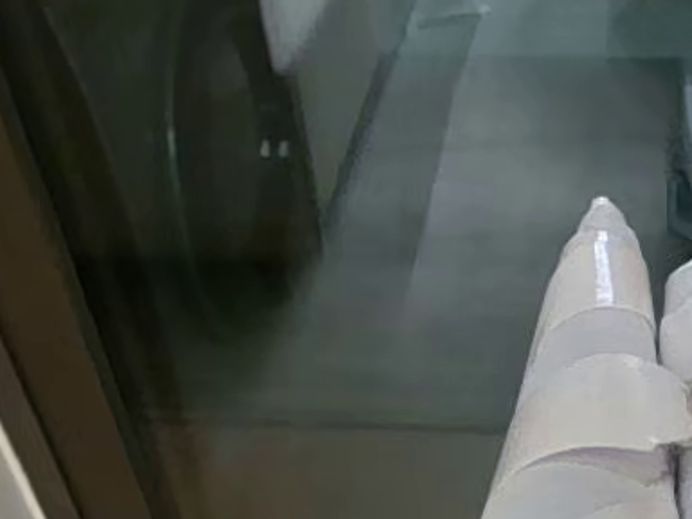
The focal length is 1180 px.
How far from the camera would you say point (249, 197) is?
It's roughly 86.6 cm from the lens.
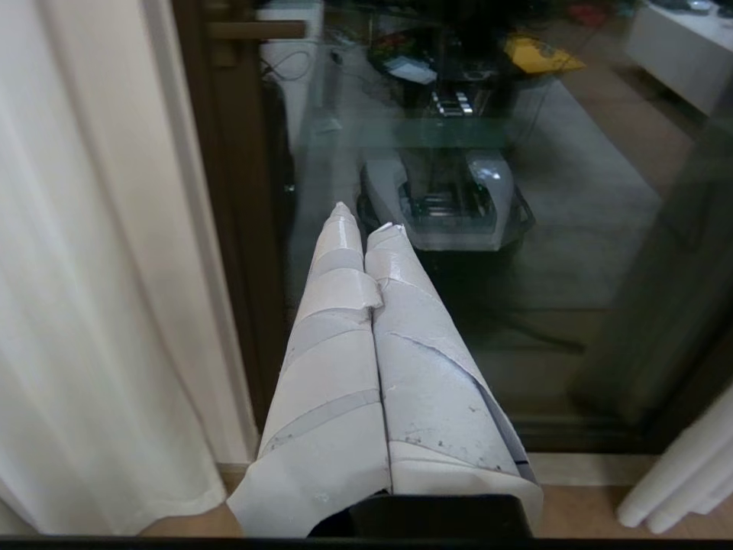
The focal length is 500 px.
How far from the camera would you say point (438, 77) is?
It's roughly 68.3 cm from the lens.
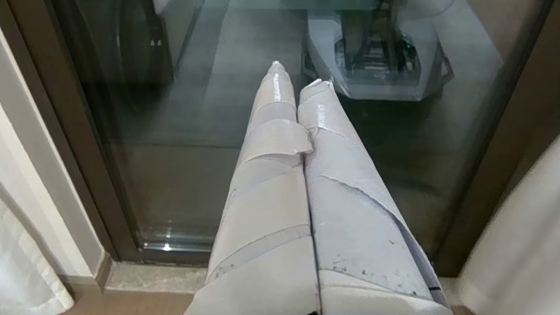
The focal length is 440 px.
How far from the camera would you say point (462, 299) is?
It's roughly 121.2 cm from the lens.
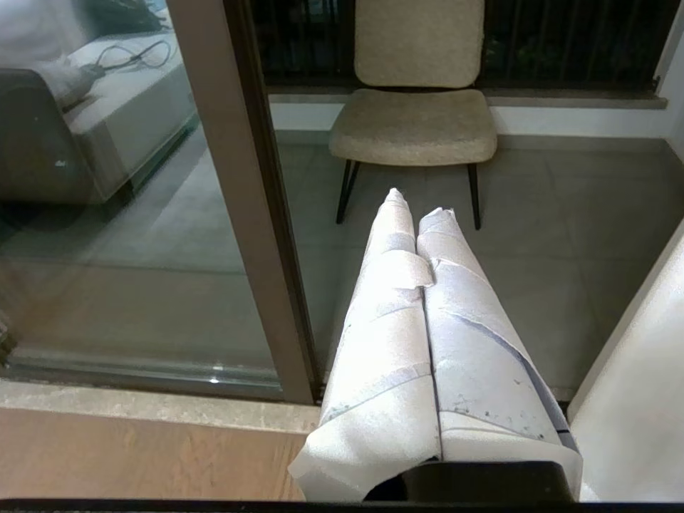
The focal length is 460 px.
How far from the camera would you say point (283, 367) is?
It's roughly 119.0 cm from the lens.
